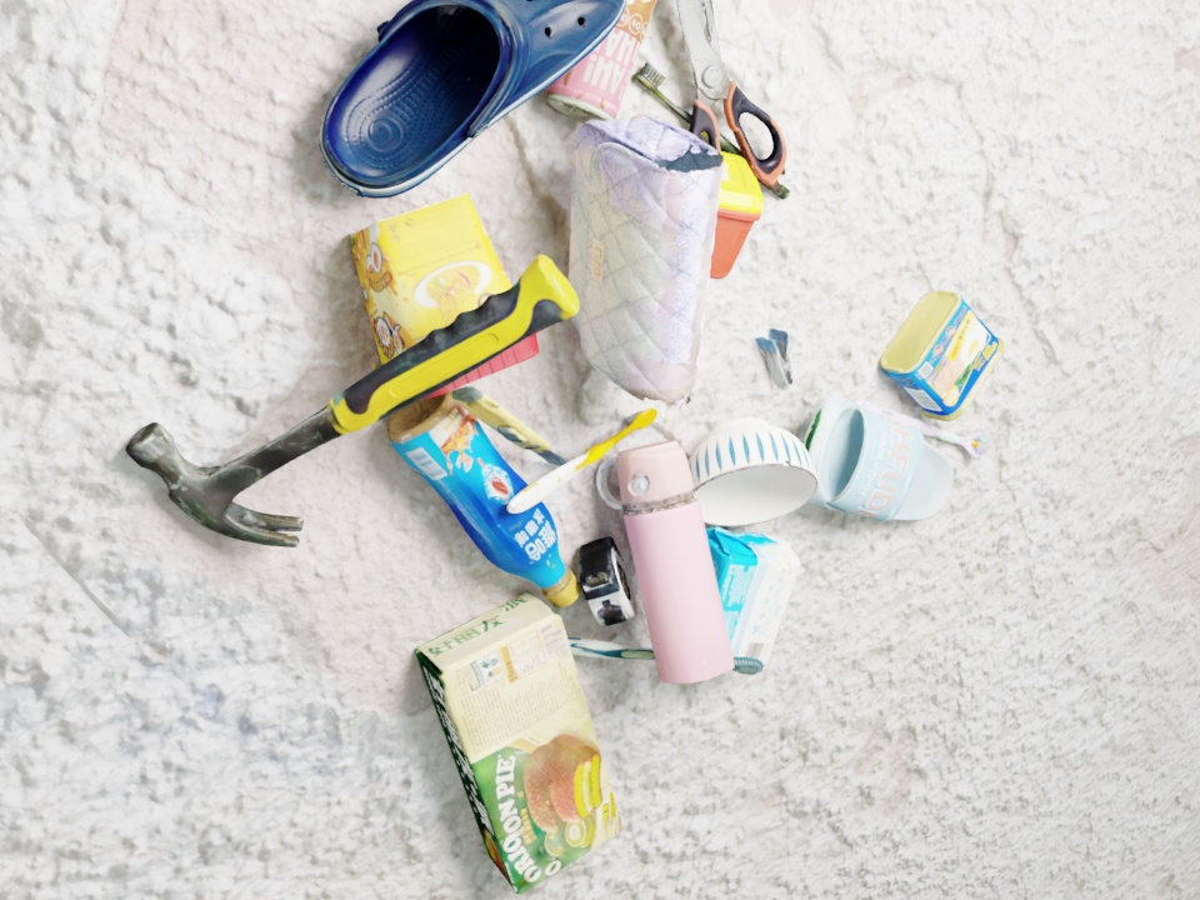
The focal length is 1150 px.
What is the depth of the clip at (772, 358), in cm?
104.2
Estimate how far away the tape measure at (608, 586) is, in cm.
98.1
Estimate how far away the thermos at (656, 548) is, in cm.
96.9
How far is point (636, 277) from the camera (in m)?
0.822
